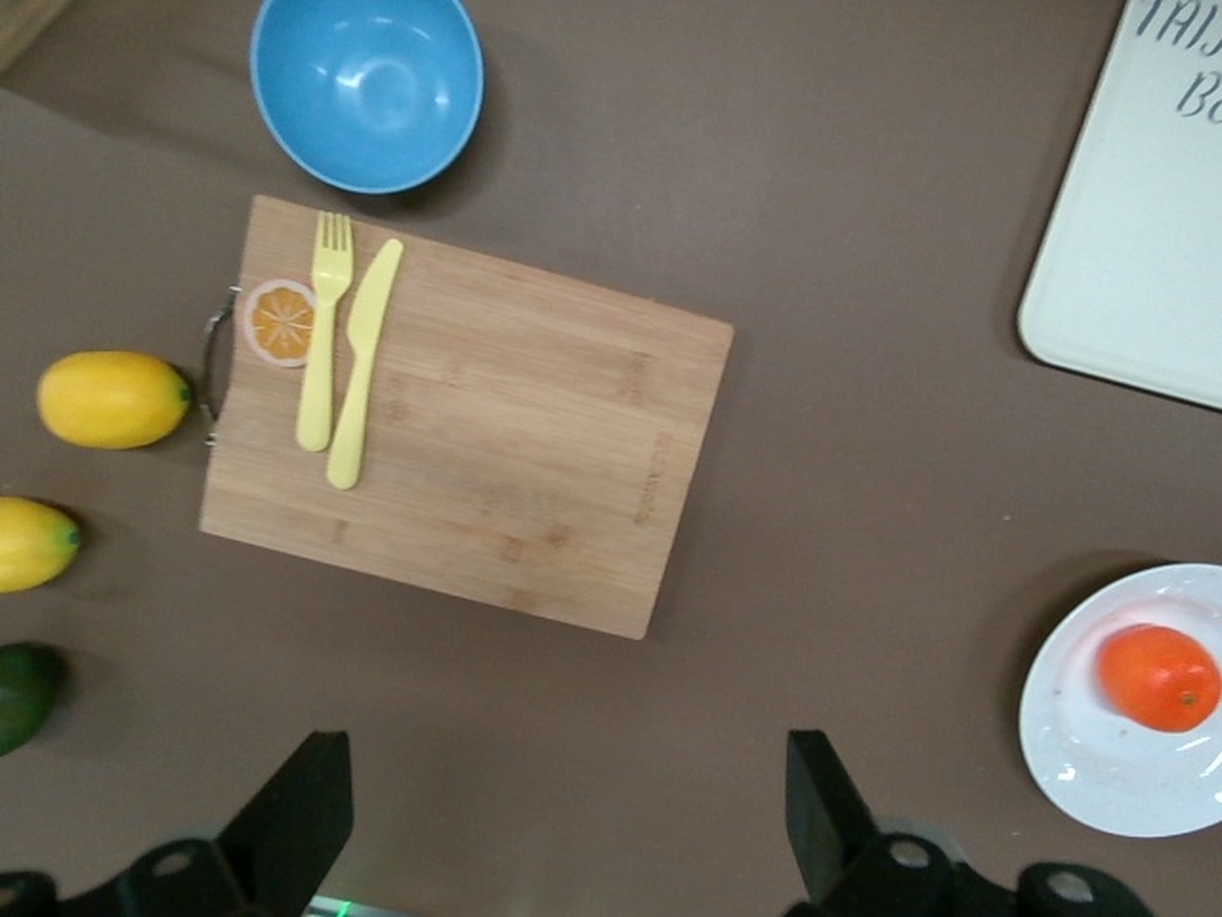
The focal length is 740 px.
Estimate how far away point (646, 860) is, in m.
0.595
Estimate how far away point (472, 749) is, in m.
0.574
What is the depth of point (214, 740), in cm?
56.7
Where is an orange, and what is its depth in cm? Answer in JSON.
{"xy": [1156, 673], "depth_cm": 52.0}
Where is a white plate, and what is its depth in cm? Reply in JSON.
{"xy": [1127, 778], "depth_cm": 57.8}
